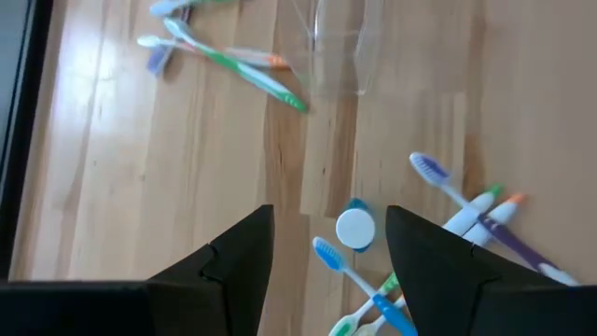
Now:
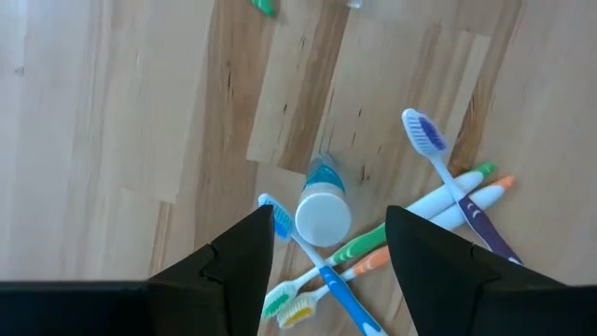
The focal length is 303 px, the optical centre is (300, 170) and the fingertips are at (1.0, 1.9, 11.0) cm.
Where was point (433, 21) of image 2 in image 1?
[419, 90]
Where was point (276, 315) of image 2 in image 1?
out of view
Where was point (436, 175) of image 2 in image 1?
[453, 201]
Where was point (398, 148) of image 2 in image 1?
[418, 187]
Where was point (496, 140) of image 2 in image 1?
[497, 166]
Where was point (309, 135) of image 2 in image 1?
[345, 188]
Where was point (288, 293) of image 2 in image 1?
[349, 324]
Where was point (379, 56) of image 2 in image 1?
[385, 121]
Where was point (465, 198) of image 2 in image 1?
[483, 215]
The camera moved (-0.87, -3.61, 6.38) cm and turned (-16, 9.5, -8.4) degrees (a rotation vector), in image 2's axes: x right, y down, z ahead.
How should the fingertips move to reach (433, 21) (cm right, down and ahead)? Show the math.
Same point in image 1: (419, 90)
Lens distortion: small
Corrected for the turn = (419, 90) rotated by (16, -9.5, 8.4) degrees = (391, 14)
Disparity in x = 391 - 433 = -42 px
Pixels from centre = 391 - 300 = 91 px
Depth = (focal length * move right - pixels from centre * move ahead) / disparity = (303 * (-0.87) - 91 * 6.38) / (-42) = (-263.61 - 580.58) / (-42) = -844.19 / (-42) = 20.1 cm
Right of the camera = (x - centre x) * depth / focal length = (433 - 300) * 20.1 / 303 = 8.8 cm
Down from the camera = (y - centre y) * depth / focal length = (21 - 170) * 20.1 / 303 = -9.9 cm
From the fingertips = (right, down, depth) - fingertips = (8.8, -9.9, 20.1) - (1.0, 1.9, 11.0) = (7.8, -11.8, 9.1) cm
Between the fingers? no
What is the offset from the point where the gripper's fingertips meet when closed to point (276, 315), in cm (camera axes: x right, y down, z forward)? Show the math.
Same point in image 1: out of view, so can't triangulate
Estimated depth: about 24.1 cm
Right of the camera = (x - centre x) * depth / focal length = (276 - 300) * 24.1 / 303 = -1.9 cm
Down from the camera = (y - centre y) * depth / focal length = (315 - 170) * 24.1 / 303 = 11.5 cm
From the fingertips = (right, down, depth) - fingertips = (-1.9, 11.5, 24.1) - (1.0, 1.9, 11.0) = (-2.9, 9.6, 13.1) cm
Between the fingers? no
